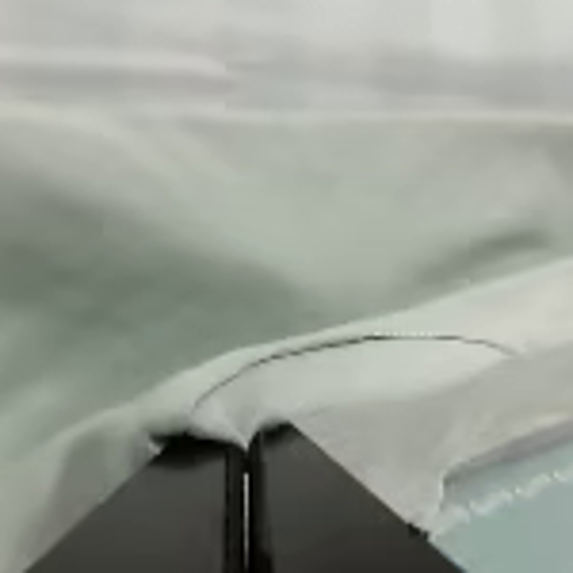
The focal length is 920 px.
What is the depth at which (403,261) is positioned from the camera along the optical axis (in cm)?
39.9

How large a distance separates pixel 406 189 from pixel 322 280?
0.064 meters

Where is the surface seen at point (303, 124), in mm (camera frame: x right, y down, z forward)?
(7, -64, 360)

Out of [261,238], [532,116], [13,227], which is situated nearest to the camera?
[13,227]

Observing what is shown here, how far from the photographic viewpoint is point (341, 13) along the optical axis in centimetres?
37.0

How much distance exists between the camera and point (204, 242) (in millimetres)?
326

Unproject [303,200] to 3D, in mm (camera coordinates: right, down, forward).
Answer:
(7, -34, 363)

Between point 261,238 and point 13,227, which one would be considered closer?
point 13,227

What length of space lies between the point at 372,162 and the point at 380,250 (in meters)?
0.037

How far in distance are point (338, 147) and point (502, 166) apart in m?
0.106

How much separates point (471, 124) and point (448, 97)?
0.064 ft

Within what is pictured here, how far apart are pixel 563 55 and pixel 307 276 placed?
0.671 ft

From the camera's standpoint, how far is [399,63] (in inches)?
15.45

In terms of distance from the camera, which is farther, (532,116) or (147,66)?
(532,116)

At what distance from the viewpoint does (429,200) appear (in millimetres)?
409

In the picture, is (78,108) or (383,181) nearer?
(78,108)

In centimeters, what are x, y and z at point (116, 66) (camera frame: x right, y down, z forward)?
(-5.7, -7.3, 30.5)

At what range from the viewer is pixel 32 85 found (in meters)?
0.286

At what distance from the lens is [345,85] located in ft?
1.223

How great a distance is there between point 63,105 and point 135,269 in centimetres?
5.9

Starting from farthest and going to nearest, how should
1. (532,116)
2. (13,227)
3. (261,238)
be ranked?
(532,116) > (261,238) > (13,227)

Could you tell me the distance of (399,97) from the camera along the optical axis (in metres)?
0.393

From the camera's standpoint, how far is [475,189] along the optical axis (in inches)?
16.89
